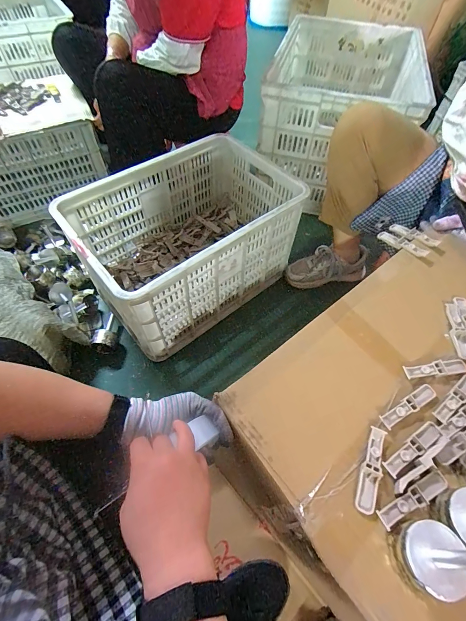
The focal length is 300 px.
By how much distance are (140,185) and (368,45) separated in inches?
45.25

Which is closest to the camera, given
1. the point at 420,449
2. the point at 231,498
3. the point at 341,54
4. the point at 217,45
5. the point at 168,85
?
the point at 420,449

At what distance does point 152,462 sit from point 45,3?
2.338m

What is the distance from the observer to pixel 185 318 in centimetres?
74.2

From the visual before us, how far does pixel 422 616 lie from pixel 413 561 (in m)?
0.057

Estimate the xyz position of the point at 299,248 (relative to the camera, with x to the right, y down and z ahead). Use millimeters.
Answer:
(242, -227, 1106)

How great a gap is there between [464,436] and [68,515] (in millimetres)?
529

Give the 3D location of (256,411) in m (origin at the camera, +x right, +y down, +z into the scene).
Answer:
(0.033, 0.139, 0.416)

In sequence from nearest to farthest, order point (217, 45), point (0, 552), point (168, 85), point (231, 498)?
point (0, 552)
point (231, 498)
point (217, 45)
point (168, 85)

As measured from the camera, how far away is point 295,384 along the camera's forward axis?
17.50 inches

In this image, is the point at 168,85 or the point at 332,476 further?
the point at 168,85

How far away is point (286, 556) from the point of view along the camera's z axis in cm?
59.6

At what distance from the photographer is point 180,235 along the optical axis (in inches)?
38.83

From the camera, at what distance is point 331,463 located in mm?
384

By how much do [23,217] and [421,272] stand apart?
1.303m

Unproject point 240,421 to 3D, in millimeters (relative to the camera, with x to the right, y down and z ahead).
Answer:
(10, 149, 405)

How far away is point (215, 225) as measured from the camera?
41.20 inches

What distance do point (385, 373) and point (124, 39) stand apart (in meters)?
1.304

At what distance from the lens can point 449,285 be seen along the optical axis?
21.56 inches

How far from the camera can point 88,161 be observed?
3.678 ft

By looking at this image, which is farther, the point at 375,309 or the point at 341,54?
the point at 341,54

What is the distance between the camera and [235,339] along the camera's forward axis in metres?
0.866
